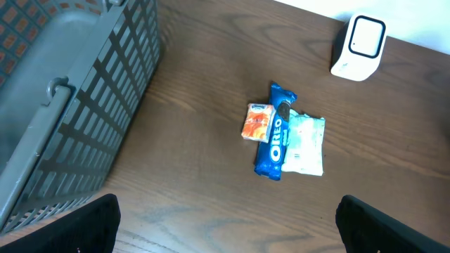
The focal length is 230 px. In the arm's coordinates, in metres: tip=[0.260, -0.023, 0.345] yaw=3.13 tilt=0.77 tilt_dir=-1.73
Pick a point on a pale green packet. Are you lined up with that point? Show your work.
Pale green packet: at (306, 126)
Going straight down, the gripper lands at: (198, 199)
Gap right in the image: about 0.206 m
Gap up in the image: about 0.139 m
Image right, in the arm's axes = (cos(yaw), sin(yaw)) = (cos(3.13), sin(3.13)) = (-1.000, 0.012)
Image up, in the arm's axes = (-sin(yaw), cos(yaw)) = (-0.012, -1.000)
Move = gap right * image right + gap up * image up = 0.206 * (-1.000, 0.012) + 0.139 * (-0.012, -1.000) = (-0.208, -0.137) m
New position = tip + move = (0.260, -0.023) + (-0.208, -0.137) = (0.052, -0.160) m
Length of the move = sqrt((-0.208)^2 + (-0.137)^2) = 0.249 m
Lined up (within 0.02 m)? 0.249 >= 0.02, so no
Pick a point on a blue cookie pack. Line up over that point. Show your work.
Blue cookie pack: at (272, 150)
Going straight down, the gripper lands at: (198, 199)
Gap right in the image: about 0.136 m
Gap up in the image: about 0.092 m
Image right, in the arm's axes = (cos(yaw), sin(yaw)) = (cos(3.13), sin(3.13)) = (-1.000, 0.012)
Image up, in the arm's axes = (-sin(yaw), cos(yaw)) = (-0.012, -1.000)
Move = gap right * image right + gap up * image up = 0.136 * (-1.000, 0.012) + 0.092 * (-0.012, -1.000) = (-0.137, -0.090) m
New position = tip + move = (0.260, -0.023) + (-0.137, -0.090) = (0.123, -0.113) m
Length of the move = sqrt((-0.137)^2 + (-0.090)^2) = 0.164 m
Lined up before the move (within 0.02 m)? 0.164 >= 0.02, so no
